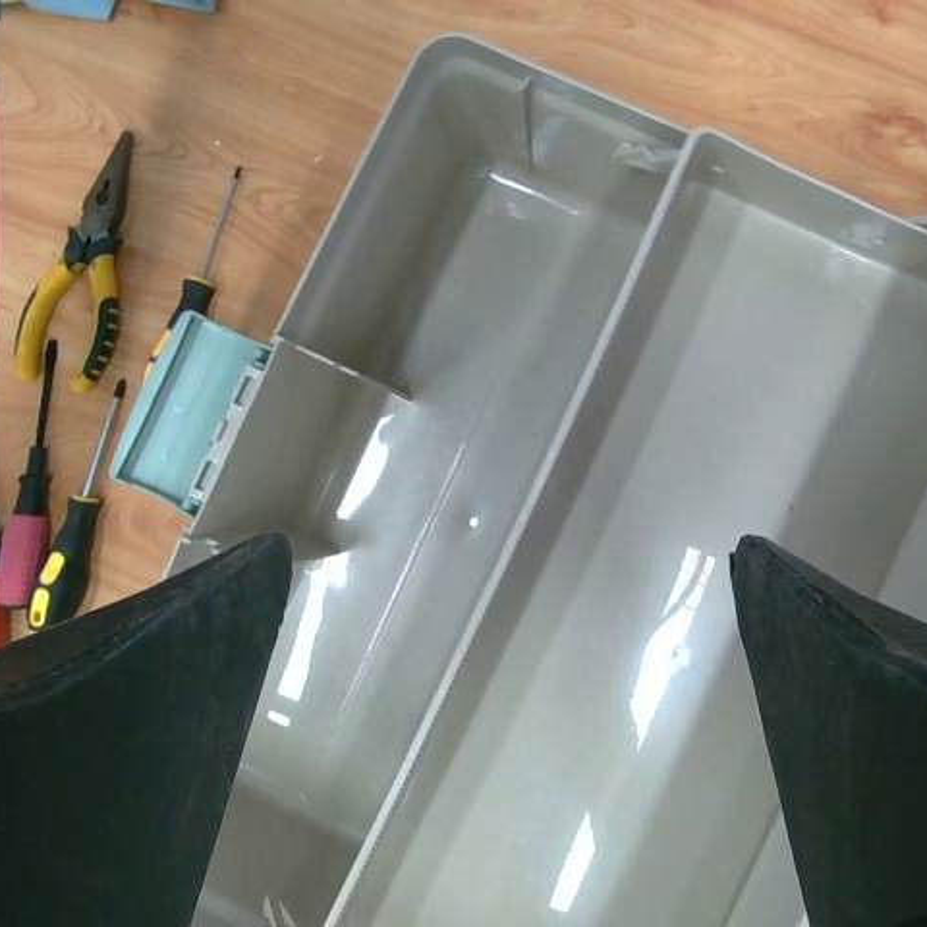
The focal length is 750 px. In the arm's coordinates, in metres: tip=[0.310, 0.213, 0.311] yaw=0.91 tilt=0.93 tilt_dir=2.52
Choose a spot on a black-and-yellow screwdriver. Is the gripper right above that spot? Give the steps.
Black-and-yellow screwdriver: pixel (58, 593)
Spot straight below the gripper: (539, 530)
Error right in the picture ≈ -0.288 m
Error up in the picture ≈ -0.044 m
Picture right, in the arm's axes = (cos(yaw), sin(yaw)) = (cos(0.91), sin(0.91)) = (0.614, 0.790)
Picture up, in the arm's axes = (-sin(yaw), cos(yaw)) = (-0.790, 0.614)
Move = error right * picture right + error up * picture up = -0.288 * (0.614, 0.790) + (-0.044) * (-0.790, 0.614) = (-0.142, -0.255) m
Goal = tip + move = (0.310, 0.213) + (-0.142, -0.255) = (0.168, -0.042) m
Length of the move = sqrt((-0.142)^2 + (-0.255)^2) = 0.292 m
Lined up (within 0.02 m)? 0.292 >= 0.02, so no
